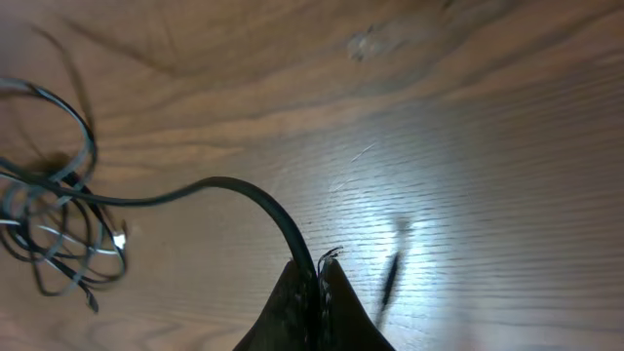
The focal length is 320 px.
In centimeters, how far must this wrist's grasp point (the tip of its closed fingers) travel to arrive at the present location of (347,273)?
16.9

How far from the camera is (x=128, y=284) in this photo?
0.375m

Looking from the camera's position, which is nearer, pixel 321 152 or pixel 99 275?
pixel 321 152

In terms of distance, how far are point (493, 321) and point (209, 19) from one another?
29.3 cm

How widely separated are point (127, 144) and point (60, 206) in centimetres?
15.5

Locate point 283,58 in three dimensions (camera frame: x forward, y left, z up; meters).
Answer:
(0.210, 0.017, 0.077)

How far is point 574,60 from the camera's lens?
0.158 metres

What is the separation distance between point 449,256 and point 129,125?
0.284 metres

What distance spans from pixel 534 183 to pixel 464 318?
0.371ft

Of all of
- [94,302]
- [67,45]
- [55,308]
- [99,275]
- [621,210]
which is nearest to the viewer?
[621,210]

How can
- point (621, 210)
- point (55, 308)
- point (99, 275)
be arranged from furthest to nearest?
point (55, 308) > point (99, 275) > point (621, 210)

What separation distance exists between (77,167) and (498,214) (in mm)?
386

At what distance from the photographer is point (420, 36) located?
0.177 metres

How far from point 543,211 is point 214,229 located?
0.825ft

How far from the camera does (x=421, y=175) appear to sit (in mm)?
205

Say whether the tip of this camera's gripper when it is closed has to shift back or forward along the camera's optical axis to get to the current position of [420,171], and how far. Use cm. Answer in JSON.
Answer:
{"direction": "forward", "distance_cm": 11.0}

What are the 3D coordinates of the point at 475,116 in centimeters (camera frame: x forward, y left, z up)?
(18.2, -9.6, 3.3)

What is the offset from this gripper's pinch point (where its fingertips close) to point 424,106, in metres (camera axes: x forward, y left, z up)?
(0.095, -0.070, 0.075)

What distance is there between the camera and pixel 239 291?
1.010 ft

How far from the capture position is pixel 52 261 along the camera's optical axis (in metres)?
0.419

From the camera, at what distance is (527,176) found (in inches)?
7.24

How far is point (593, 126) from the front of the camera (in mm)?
164

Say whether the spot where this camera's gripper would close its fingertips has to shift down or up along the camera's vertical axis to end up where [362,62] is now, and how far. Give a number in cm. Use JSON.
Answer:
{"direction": "up", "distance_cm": 10.3}

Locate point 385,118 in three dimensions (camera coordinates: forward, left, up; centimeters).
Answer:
(20.1, -4.8, 3.5)

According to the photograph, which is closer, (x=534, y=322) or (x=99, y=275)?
(x=534, y=322)

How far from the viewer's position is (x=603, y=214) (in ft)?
0.580

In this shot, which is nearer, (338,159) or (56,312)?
(338,159)
